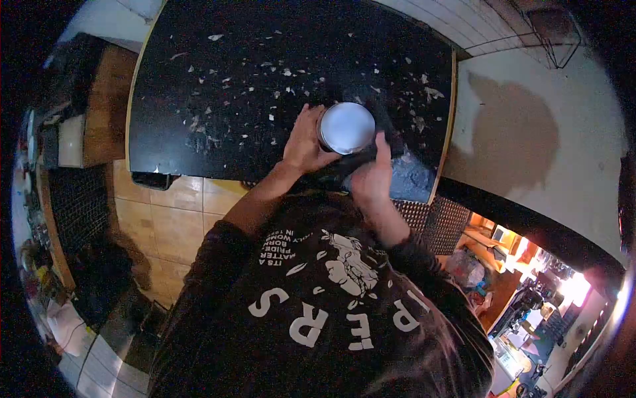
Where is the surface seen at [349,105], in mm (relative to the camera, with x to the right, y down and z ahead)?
(42, -156, 298)

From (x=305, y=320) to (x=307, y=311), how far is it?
0.01 meters

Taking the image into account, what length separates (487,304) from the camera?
1.53 m

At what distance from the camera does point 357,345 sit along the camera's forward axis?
5.74 inches

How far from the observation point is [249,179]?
0.46 metres

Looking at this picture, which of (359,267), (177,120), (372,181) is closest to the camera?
(359,267)

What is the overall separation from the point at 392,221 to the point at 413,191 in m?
0.28

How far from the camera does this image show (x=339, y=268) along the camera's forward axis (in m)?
0.24

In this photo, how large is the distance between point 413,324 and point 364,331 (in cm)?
5.5

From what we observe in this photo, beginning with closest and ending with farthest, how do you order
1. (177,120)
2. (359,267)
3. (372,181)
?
(359,267), (372,181), (177,120)

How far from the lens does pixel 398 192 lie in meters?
0.54

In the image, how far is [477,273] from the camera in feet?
5.14

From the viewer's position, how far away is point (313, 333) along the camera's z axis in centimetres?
14.8

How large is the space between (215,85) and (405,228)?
1.622ft

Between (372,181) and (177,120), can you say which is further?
(177,120)

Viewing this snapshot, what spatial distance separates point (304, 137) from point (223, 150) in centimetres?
19.3

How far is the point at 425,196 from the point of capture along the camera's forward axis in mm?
560

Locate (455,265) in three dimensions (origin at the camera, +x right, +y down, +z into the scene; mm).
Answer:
(1457, 682, 1819)

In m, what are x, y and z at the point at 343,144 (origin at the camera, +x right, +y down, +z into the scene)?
(0.033, -0.095, 0.316)

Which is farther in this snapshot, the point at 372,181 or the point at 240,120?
the point at 240,120

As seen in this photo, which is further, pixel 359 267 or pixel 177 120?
pixel 177 120

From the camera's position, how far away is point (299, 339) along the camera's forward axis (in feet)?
0.47

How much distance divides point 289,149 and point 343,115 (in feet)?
0.51
